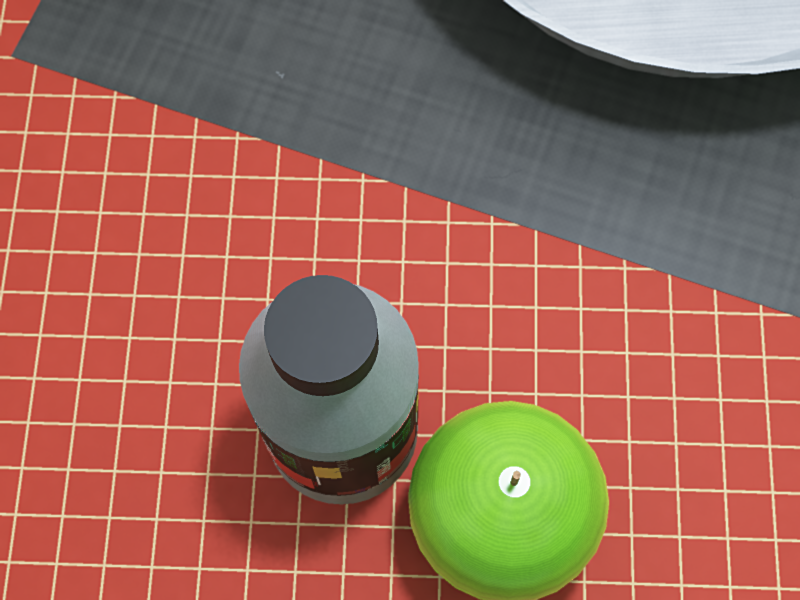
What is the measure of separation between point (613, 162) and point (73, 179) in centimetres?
19.9

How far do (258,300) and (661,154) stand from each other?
0.157 metres

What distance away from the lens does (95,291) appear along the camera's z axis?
0.458 m

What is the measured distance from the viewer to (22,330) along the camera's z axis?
45.4 centimetres

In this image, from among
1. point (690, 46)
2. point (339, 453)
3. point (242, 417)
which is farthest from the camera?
point (690, 46)

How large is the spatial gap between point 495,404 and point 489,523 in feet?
0.136

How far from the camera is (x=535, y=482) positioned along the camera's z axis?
1.232ft

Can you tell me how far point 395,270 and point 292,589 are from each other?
0.117 meters

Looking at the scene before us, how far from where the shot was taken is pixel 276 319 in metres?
0.339

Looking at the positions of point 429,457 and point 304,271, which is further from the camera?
point 304,271

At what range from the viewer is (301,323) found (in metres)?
0.338

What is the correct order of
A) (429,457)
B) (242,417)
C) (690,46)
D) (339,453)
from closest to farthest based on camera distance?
(339,453) → (429,457) → (242,417) → (690,46)

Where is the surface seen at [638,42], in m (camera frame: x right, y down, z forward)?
(0.090, -0.097, 0.485)

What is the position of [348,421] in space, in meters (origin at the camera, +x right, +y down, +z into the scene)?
(-0.014, 0.033, 0.354)

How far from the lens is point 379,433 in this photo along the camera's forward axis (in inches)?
14.23

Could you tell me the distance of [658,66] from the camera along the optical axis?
44.0 cm

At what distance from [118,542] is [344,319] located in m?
0.141

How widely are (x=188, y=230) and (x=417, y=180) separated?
85 mm

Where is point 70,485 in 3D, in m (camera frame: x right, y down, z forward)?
(-0.112, 0.063, 0.435)

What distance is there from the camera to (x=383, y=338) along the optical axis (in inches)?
13.98

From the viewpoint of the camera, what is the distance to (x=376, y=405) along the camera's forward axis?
356 millimetres

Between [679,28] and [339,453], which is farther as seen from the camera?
[679,28]
